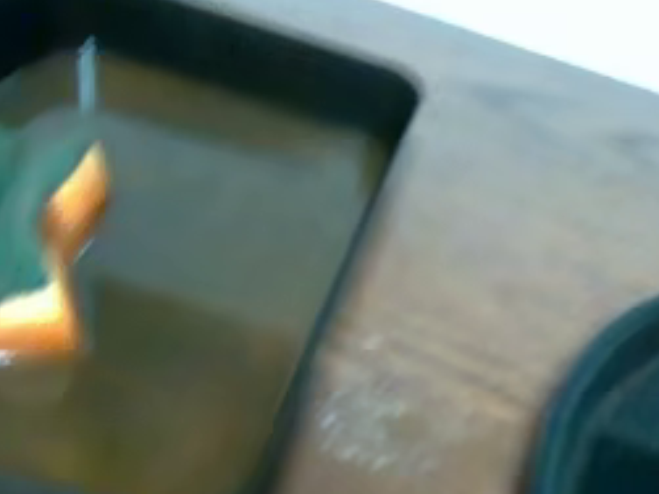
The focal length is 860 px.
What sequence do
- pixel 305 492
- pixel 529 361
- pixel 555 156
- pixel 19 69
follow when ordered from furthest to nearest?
pixel 555 156 → pixel 19 69 → pixel 529 361 → pixel 305 492

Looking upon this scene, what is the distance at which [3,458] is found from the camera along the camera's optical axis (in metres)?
0.259

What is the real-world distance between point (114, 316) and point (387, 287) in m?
0.104

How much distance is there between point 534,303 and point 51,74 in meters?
0.245

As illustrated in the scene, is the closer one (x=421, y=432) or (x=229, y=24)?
(x=421, y=432)

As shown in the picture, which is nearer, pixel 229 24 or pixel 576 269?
pixel 576 269

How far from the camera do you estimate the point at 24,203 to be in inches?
12.09

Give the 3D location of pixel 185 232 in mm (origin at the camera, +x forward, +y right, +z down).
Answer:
(350, -54, -5)

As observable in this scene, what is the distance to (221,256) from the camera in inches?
13.52

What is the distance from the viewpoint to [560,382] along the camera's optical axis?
1.055 feet

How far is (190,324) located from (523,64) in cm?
32.6

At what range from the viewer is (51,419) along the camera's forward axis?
0.272m

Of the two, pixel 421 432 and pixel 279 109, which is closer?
pixel 421 432

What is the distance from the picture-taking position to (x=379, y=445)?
0.938ft

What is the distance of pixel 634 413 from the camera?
1.016 feet

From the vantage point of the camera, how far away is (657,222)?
1.399 ft

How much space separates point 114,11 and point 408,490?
0.278 meters

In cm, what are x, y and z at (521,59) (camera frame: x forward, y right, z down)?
(55.0, 12.6, -12.3)

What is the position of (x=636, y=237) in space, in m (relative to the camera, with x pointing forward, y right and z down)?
(0.412, 0.155, -0.005)

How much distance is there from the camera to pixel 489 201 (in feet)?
1.359

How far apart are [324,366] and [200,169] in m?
0.119

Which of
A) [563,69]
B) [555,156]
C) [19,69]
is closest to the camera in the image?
[19,69]

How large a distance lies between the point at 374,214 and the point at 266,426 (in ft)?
0.406
